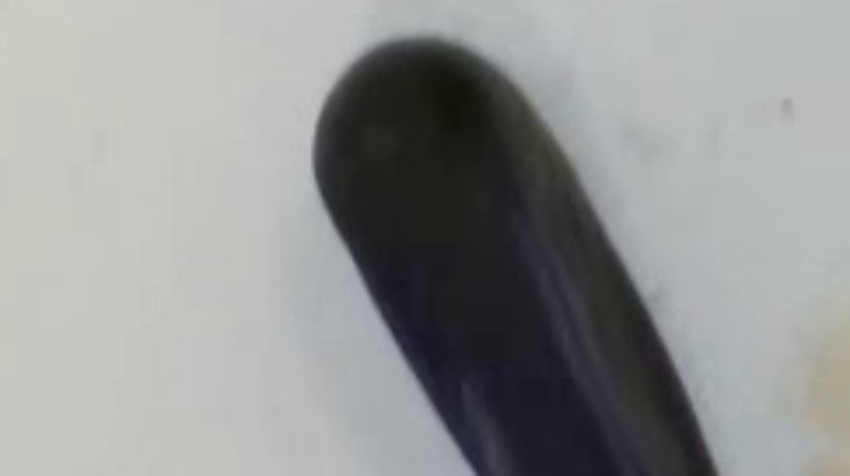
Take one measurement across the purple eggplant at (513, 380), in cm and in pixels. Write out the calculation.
True span ≈ 4.3 cm
Edge pixels: (441, 418), (646, 312)
Span in the image = √((646 - 441)² + (418 - 312)²) = 231 px
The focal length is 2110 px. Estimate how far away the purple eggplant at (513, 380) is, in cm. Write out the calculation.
Depth = focal length × true span / span in the image = 2110 × 4.3 / 231 = 39.3 cm
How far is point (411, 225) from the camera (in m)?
0.38
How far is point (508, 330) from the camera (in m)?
0.37
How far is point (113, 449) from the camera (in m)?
0.44
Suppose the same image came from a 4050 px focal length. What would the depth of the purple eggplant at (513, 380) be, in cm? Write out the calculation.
Depth = focal length × true span / span in the image = 4050 × 4.3 / 231 = 75.4 cm
